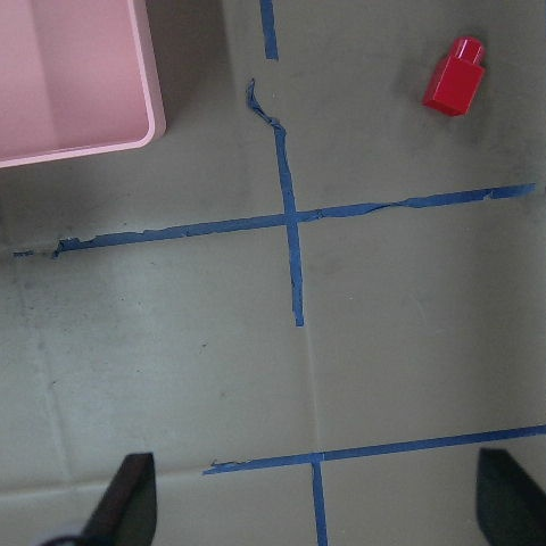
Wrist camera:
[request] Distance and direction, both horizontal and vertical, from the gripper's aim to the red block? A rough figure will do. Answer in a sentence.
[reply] For the TCP to aim directly at the red block, the required in-plane correction is 13 cm to the right and 18 cm up.
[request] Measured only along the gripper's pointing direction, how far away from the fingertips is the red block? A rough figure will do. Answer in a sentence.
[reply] The fingertips would draw level with the red block after a forward move of 28 cm.
